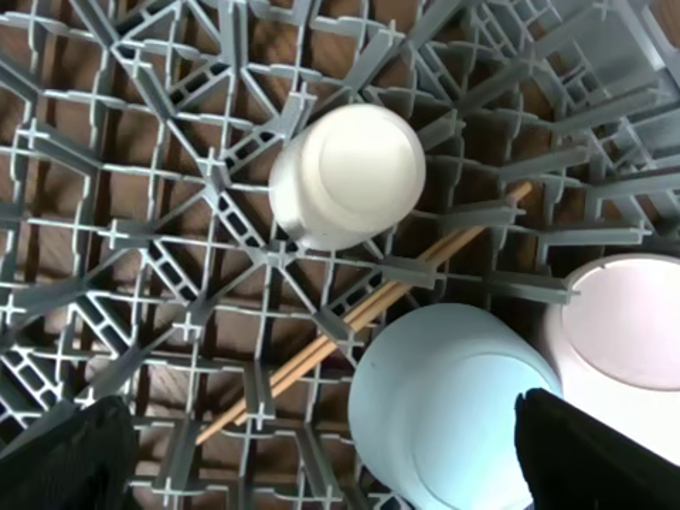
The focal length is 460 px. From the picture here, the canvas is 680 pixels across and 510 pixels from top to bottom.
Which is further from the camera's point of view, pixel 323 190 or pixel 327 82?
pixel 327 82

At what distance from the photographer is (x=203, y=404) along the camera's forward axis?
29.2 cm

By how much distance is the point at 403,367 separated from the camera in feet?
0.787

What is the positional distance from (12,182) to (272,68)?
17.4 cm

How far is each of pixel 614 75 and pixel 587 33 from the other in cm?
3.5

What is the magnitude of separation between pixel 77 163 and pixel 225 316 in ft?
0.409

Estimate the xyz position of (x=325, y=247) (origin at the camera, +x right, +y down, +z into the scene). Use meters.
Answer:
(-0.009, -0.004, 0.248)

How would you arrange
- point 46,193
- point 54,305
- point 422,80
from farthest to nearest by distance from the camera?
point 422,80 → point 46,193 → point 54,305

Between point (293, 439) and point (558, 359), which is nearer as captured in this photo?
point (558, 359)

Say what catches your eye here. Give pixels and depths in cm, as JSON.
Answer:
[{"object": "cup", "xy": [347, 173], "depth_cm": 20.3}]

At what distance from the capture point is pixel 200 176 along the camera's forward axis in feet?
0.935

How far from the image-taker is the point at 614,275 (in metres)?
0.272

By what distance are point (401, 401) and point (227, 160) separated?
17.5cm

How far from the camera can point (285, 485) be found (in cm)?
29.5

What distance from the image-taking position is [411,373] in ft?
0.763

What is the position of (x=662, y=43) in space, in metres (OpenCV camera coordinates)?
(0.197, -0.130, 0.289)

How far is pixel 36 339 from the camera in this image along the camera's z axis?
0.887 ft

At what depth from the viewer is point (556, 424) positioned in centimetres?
7.7
